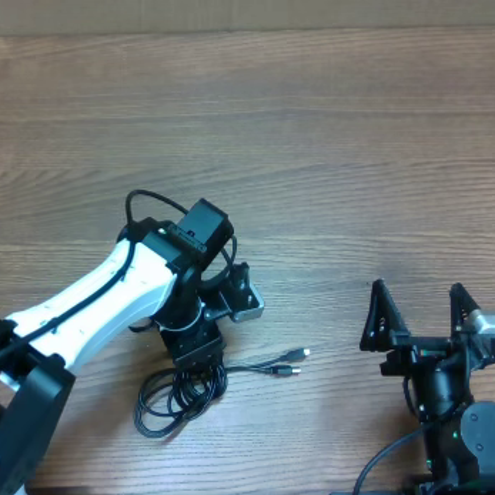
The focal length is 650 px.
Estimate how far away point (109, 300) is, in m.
0.531
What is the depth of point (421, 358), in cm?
67.5
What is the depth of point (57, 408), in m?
0.453
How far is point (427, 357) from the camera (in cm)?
67.7
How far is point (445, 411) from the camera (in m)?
0.665
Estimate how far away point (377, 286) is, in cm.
73.7
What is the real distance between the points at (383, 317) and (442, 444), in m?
0.140
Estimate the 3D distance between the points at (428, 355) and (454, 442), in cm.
10.0
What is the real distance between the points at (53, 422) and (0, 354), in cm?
6.5
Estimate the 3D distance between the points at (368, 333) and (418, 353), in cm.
6.8
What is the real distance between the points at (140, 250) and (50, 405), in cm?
19.8
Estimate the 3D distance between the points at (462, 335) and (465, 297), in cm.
4.8
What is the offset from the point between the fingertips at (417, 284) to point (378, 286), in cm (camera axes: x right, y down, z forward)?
-4.9, 0.1, -1.6
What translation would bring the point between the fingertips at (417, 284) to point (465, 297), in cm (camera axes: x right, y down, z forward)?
5.1, 1.4, -1.1
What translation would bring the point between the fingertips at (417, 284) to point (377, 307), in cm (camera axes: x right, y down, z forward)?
-5.0, 2.5, -1.4
